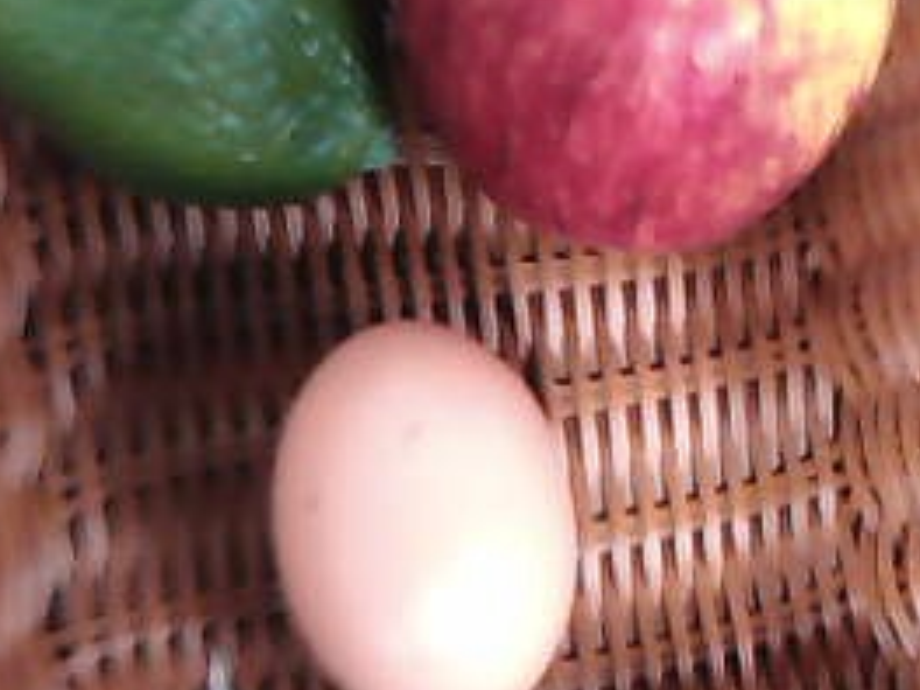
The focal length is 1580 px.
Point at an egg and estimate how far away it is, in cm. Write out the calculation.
Location: (425, 502)
Opposite edges: (274, 528), (575, 528)
Size in the image = 575 - 274 = 301 px
Real size ~ 4.3 cm
Depth = focal length * real size / size in the image = 1580 * 4.3 / 301 = 22.6 cm
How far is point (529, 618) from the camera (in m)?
0.223
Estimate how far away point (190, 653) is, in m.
0.248
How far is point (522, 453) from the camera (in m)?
0.225
